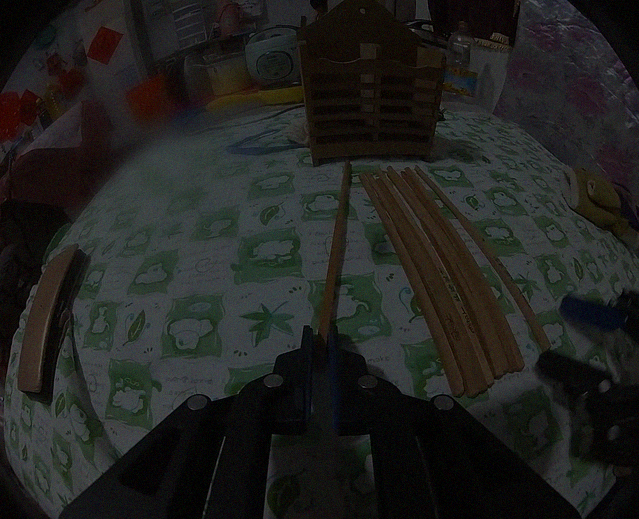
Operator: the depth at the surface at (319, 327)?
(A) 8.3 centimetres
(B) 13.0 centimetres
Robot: B
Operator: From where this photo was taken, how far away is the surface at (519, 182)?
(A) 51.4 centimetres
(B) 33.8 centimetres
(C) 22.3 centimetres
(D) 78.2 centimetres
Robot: C
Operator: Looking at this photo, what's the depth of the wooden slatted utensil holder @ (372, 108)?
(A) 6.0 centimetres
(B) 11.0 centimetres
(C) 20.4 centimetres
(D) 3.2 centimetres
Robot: C
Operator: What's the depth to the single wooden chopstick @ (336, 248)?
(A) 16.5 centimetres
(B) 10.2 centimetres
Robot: A
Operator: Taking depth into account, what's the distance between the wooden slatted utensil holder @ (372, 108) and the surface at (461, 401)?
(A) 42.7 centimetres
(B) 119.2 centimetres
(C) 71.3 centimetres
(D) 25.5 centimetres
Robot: D
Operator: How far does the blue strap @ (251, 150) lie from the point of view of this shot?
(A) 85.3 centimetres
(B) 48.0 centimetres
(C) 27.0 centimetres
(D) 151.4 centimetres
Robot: C
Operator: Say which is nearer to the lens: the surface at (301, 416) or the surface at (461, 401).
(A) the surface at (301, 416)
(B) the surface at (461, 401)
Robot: A
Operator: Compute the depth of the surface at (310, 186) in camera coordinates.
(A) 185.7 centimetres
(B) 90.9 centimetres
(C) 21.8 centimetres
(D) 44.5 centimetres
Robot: C
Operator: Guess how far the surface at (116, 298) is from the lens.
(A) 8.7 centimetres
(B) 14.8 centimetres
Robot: B
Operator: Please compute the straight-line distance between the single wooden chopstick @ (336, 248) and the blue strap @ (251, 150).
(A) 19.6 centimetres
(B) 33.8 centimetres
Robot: A
